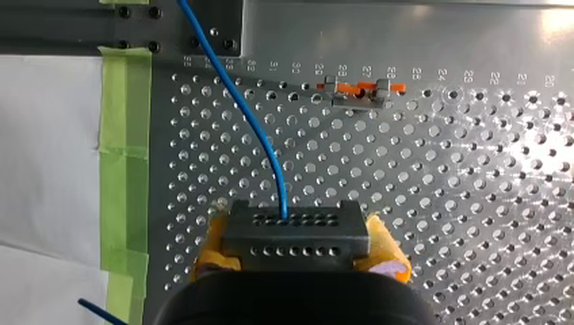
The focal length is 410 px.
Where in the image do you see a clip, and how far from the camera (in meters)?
[363, 92], 0.199 meters

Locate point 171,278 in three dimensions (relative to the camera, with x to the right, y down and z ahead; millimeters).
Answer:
(-114, 102, 398)

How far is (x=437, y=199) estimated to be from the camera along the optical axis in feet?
1.128

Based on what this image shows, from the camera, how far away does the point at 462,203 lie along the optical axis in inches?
13.41

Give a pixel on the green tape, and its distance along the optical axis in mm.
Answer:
[125,168], 392 mm

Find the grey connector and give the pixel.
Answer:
(295,234)

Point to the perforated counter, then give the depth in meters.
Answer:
(474, 203), 0.339 meters

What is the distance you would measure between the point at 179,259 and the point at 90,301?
111 millimetres

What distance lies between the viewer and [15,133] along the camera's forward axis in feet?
1.349

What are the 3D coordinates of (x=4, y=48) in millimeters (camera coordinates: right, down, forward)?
(-284, -126, 407)

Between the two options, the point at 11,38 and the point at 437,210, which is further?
the point at 11,38

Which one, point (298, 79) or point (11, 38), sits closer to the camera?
point (298, 79)

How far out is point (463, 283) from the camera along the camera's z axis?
0.349 meters

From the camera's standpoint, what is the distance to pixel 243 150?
1.210 feet

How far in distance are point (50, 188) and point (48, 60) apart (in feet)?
0.413

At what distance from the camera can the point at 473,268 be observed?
34.6 cm

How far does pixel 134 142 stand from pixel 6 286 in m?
0.227

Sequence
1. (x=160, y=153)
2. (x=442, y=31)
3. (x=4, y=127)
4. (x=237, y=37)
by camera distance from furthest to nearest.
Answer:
(x=4, y=127), (x=160, y=153), (x=237, y=37), (x=442, y=31)

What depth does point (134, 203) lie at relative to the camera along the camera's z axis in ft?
1.297

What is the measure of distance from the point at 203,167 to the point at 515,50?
27.7 cm

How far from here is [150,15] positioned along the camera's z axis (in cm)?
36.8
